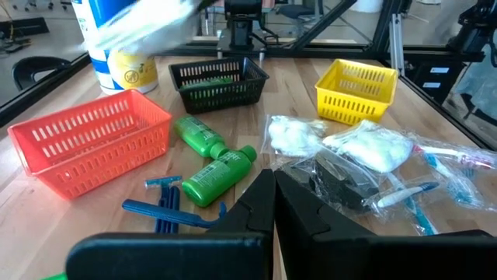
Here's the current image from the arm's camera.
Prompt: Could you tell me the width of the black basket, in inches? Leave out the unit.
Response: 5.9

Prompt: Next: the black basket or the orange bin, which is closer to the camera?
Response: orange bin

